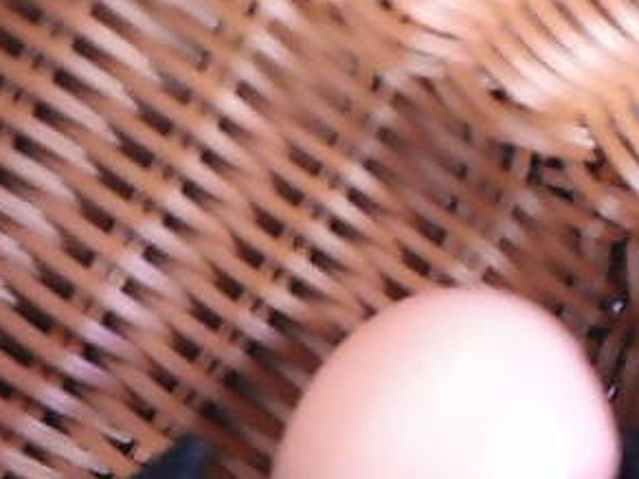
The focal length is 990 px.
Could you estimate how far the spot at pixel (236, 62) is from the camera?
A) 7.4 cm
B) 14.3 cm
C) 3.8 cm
B

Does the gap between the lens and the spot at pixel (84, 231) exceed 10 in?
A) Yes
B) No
B

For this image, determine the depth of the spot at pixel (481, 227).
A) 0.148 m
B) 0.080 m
A

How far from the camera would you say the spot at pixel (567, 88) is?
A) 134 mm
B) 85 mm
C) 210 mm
A

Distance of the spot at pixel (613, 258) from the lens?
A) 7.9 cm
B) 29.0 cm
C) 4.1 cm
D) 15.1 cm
D

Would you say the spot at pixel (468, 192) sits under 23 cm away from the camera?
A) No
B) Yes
B

